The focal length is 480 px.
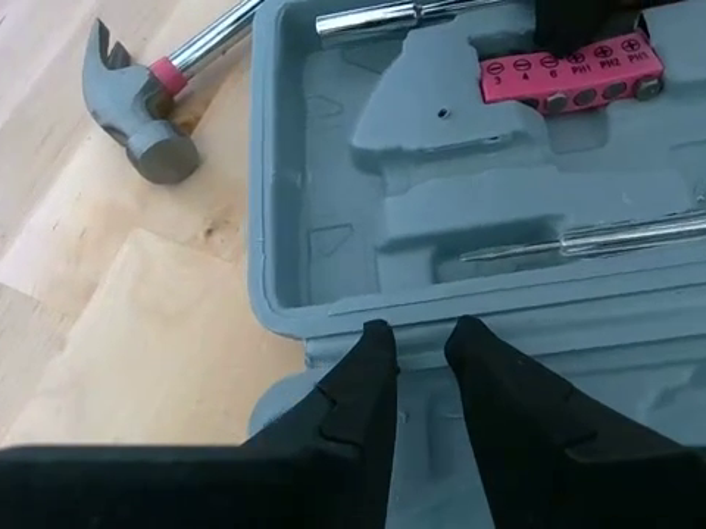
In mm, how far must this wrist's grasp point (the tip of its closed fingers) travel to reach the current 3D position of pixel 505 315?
19

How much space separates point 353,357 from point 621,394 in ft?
0.219

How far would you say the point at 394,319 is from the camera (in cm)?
11.4

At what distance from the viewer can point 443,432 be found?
112mm

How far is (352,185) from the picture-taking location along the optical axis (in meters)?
0.148

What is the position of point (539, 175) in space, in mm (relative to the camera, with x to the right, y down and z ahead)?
(50, -24, 125)

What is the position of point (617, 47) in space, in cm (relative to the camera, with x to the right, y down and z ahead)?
(7.7, -6.3, 13.2)

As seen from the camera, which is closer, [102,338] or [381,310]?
[381,310]

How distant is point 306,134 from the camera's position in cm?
15.9

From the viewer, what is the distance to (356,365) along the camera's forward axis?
83 millimetres

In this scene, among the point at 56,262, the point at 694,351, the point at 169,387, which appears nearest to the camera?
the point at 694,351

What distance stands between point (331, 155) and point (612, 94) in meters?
0.086

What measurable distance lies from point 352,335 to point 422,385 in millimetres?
21

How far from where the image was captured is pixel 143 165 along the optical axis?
0.153 metres

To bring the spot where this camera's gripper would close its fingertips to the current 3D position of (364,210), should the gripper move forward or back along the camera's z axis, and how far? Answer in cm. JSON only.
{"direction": "forward", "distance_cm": 3.6}

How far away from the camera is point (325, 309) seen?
11.8 cm

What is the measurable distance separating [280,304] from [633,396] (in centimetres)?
8.7

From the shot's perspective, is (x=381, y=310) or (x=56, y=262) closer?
(x=381, y=310)

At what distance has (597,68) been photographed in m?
0.131

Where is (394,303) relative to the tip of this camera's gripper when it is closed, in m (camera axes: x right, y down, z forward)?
(-0.008, -0.011, 0.007)

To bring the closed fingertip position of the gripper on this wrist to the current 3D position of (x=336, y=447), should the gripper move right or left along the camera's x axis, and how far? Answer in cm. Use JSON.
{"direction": "left", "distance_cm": 2.1}

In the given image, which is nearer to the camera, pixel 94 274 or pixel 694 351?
pixel 694 351

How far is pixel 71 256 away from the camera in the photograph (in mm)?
158

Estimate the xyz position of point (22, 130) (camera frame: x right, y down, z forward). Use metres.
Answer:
(-0.120, -0.049, 0.183)

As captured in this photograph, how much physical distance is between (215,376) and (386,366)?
6.6cm

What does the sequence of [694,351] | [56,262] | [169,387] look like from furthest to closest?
[56,262] → [169,387] → [694,351]

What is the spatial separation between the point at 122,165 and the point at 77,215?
22 millimetres
